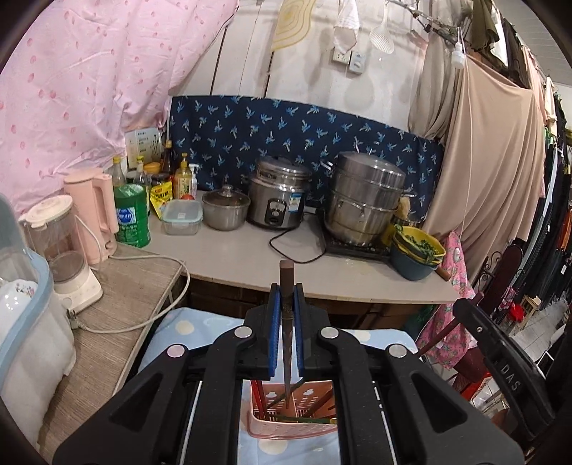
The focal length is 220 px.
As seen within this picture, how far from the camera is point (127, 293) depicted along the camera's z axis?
15.95 inches

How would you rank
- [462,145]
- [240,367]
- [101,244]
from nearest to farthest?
[240,367]
[101,244]
[462,145]

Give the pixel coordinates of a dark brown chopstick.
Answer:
(286, 357)

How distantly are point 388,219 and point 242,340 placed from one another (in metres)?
0.82

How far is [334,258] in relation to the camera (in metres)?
0.80

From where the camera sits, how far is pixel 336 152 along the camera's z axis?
986mm

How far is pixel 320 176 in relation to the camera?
1053mm

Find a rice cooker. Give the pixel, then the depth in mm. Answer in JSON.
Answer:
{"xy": [279, 200], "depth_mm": 806}

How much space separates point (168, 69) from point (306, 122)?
67.6 cm

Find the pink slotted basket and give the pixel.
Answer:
(260, 429)

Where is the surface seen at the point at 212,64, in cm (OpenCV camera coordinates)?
(-38.5, -87.4, 85.2)

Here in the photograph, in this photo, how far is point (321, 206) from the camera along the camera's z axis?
1.16 meters

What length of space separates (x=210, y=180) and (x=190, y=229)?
47.1 cm

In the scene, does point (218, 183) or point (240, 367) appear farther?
point (218, 183)

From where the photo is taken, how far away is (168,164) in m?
0.85

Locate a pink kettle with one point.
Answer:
(95, 218)

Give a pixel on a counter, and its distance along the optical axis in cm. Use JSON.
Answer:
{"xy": [232, 250], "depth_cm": 71.0}

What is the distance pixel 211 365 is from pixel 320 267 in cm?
68.2

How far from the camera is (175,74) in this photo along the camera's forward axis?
719mm

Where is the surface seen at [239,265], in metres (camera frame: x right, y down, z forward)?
(-0.144, 0.102, 0.651)

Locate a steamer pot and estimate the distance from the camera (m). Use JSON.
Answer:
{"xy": [364, 200], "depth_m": 0.716}

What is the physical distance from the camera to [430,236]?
0.81 metres

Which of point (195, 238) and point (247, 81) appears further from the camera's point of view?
point (247, 81)
